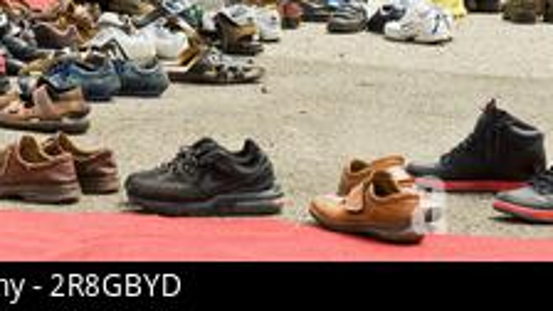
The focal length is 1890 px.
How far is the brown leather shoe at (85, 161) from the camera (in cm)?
544.5
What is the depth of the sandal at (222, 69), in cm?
773.0
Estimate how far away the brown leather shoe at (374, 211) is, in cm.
482.8
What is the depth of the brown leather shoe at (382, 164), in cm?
513.3
